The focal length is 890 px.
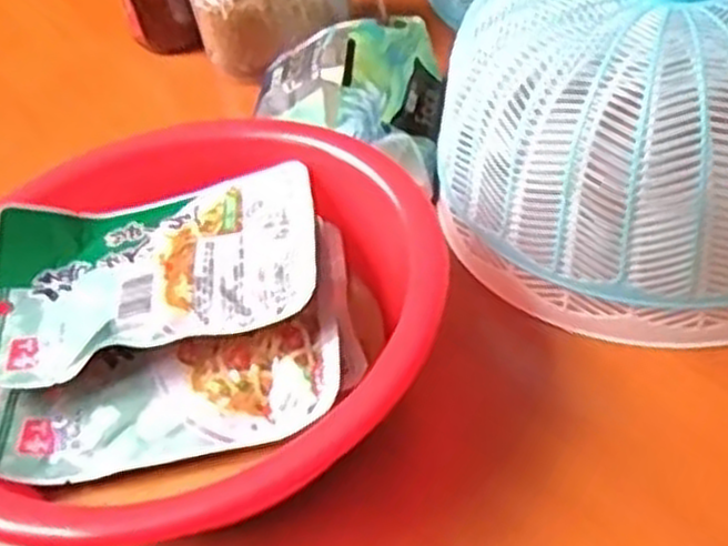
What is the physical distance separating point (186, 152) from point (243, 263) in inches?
3.38

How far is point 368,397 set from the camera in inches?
13.14

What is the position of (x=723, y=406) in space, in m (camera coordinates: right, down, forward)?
(0.160, 0.060, 0.385)

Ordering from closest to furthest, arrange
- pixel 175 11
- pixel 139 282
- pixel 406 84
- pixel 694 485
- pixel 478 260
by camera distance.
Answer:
pixel 694 485, pixel 139 282, pixel 478 260, pixel 406 84, pixel 175 11

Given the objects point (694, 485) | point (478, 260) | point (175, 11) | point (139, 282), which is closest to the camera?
point (694, 485)

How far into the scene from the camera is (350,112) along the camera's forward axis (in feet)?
1.606

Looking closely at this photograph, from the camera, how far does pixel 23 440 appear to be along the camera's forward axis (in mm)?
387

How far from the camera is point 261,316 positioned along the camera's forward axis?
1.249 ft

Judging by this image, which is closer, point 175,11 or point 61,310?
point 61,310

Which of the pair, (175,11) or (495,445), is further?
(175,11)

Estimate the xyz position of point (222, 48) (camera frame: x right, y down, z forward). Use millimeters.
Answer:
(-98, -157, 631)

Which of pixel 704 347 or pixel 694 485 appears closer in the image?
pixel 694 485

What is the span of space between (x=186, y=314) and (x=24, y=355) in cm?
7.5

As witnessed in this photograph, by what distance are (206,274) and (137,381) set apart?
0.177 ft

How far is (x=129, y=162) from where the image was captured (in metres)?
0.467

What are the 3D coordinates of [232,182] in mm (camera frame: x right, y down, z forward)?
(-66, -46, 458)

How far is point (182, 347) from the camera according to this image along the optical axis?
0.393m

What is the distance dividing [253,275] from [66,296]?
9.1cm

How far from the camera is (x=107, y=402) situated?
1.287ft

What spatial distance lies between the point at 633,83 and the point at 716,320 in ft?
0.386

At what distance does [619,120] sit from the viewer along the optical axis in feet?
1.246

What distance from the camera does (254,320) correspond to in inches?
14.99

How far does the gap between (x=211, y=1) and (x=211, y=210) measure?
22.5cm
